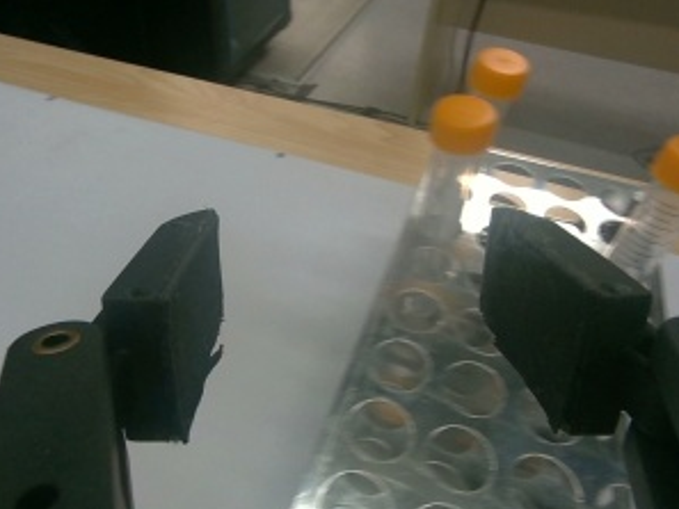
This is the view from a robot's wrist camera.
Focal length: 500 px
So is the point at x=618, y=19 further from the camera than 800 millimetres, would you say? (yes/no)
yes
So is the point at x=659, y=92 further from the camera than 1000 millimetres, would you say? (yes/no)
yes
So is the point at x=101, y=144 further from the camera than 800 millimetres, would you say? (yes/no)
no
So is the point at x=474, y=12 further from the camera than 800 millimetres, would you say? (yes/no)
yes
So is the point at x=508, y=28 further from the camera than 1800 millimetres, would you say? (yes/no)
no
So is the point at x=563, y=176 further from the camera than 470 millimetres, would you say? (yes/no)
no
